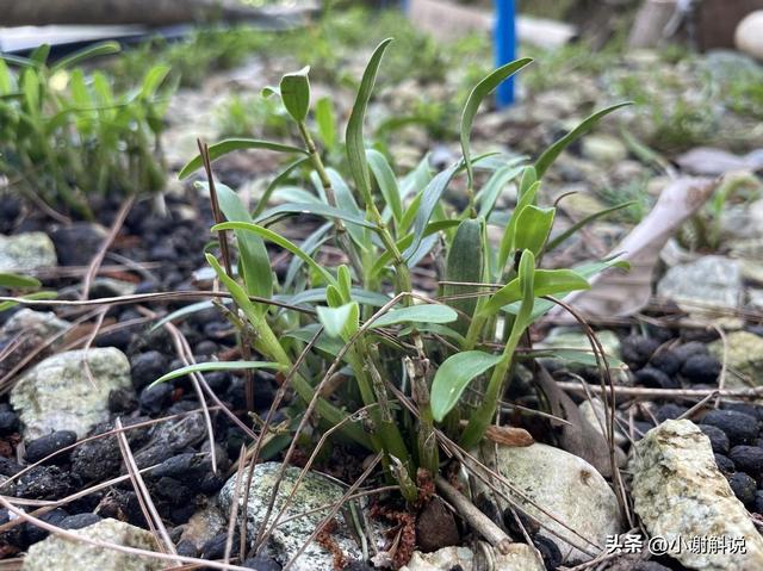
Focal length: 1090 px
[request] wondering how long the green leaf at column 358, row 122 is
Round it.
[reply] 5 cm
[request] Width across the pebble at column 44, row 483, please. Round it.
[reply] 1 cm
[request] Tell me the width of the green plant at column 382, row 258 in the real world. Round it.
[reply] 13 cm
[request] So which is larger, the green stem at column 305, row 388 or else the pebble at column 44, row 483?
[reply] the green stem
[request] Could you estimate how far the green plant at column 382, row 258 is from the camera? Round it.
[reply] 34 cm
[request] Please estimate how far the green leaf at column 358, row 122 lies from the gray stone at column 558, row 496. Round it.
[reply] 13 cm
